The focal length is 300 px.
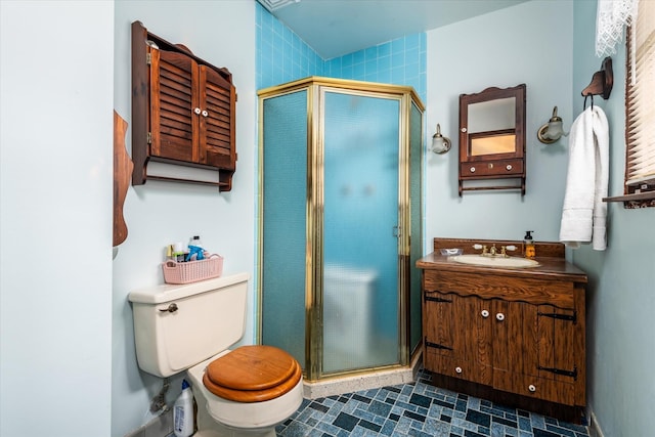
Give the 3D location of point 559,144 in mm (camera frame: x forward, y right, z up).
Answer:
(1998, 1529, 486)

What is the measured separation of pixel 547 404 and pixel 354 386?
104cm

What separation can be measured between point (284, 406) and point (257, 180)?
4.38 feet

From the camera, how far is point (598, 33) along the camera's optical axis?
3.05ft

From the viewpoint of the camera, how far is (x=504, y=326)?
164 centimetres

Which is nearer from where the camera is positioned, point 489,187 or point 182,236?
point 182,236

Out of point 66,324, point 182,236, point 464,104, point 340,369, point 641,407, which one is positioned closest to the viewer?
point 66,324

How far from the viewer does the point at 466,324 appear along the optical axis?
1735mm

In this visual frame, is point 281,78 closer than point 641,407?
No

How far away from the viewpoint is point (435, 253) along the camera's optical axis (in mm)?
2264

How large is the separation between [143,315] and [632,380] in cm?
191

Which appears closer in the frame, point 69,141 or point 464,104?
point 69,141

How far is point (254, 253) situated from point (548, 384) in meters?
1.79

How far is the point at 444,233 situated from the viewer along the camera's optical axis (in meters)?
2.32

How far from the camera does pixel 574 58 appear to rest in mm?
1947

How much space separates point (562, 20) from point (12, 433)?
301 centimetres

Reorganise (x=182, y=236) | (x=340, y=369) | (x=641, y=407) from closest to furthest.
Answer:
(x=641, y=407) < (x=182, y=236) < (x=340, y=369)

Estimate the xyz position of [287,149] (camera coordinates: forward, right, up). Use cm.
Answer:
(194, -26, 44)

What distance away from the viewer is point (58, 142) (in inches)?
19.2

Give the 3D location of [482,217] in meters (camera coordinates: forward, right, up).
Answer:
(2.21, 1.13, 0.01)

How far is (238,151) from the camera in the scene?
1890 millimetres

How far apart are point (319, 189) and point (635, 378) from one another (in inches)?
61.5

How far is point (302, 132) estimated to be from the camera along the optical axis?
188 cm
